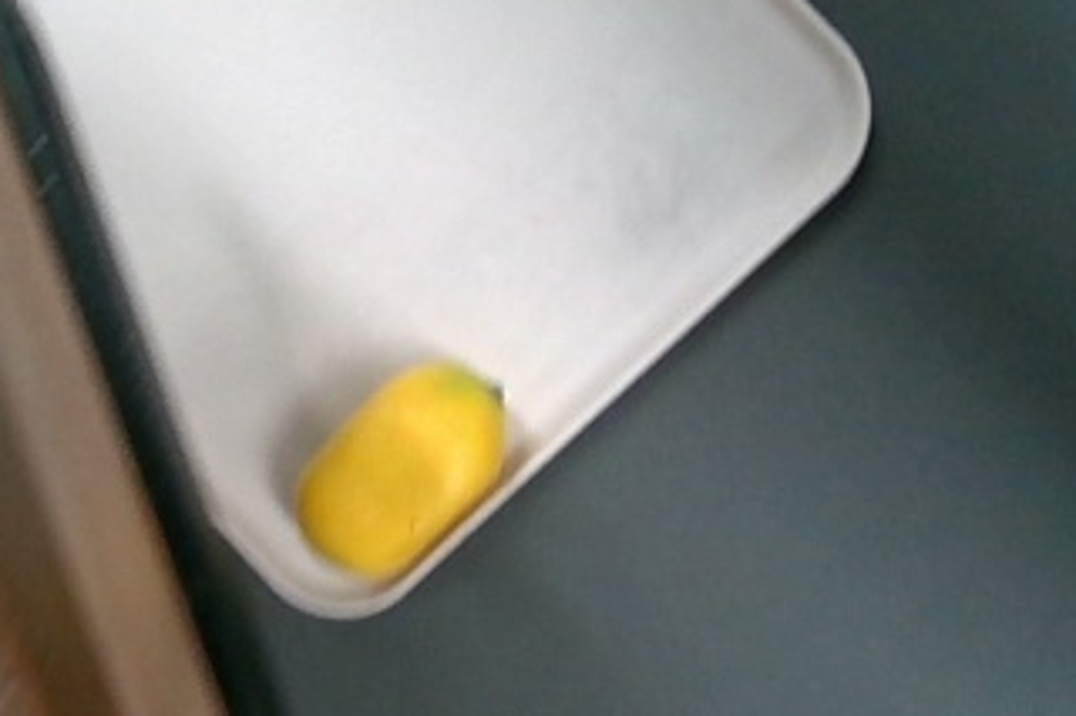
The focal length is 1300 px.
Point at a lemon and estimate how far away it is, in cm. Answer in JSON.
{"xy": [401, 475], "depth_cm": 42.2}
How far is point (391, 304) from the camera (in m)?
0.461
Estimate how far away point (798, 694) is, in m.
0.456
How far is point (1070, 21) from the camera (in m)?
0.420
